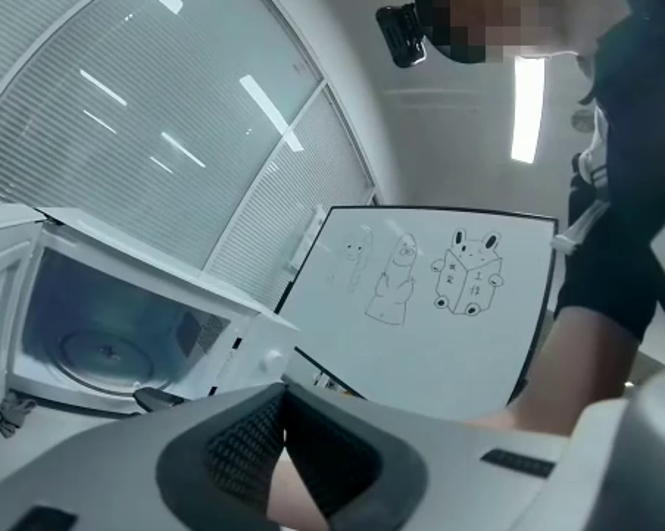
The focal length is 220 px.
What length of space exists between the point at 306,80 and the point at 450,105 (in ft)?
4.728

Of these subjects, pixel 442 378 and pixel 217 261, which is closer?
pixel 442 378

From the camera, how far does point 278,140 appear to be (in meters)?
1.133

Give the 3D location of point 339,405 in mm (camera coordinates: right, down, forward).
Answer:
(5, 57, 83)

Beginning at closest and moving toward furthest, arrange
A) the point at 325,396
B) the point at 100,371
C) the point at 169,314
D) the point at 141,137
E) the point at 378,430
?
the point at 378,430, the point at 325,396, the point at 100,371, the point at 169,314, the point at 141,137

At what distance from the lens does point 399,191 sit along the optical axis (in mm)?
2736

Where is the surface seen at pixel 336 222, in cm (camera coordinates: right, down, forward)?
(2.7, -27.0, 141.4)

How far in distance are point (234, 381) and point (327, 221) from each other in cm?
125.7

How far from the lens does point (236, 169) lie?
968 millimetres

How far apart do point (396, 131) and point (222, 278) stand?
2315mm

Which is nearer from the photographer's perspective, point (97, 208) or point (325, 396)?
point (325, 396)

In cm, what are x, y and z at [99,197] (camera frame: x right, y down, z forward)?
(-81.9, -26.9, 51.4)

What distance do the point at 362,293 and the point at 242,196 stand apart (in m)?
0.764

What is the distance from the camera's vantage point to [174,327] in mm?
414

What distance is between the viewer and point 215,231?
37.63 inches

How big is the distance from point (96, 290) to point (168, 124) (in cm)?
73.9

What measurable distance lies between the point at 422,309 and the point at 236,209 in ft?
3.142

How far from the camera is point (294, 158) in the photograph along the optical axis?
49.90 inches

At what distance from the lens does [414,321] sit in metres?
0.858

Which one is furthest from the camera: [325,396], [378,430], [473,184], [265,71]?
[473,184]

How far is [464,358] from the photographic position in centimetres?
69.4

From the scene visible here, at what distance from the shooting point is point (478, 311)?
29.23 inches

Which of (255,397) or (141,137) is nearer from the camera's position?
(255,397)
